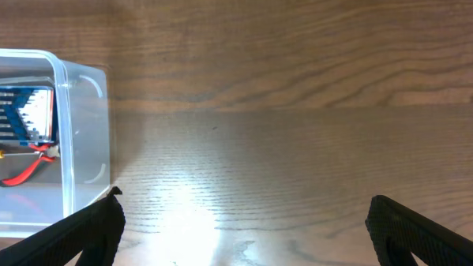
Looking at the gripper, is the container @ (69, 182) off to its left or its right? left
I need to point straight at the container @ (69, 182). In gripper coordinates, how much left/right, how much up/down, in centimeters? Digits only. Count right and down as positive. -17.1, 8.5
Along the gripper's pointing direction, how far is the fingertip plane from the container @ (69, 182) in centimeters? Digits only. 12.8
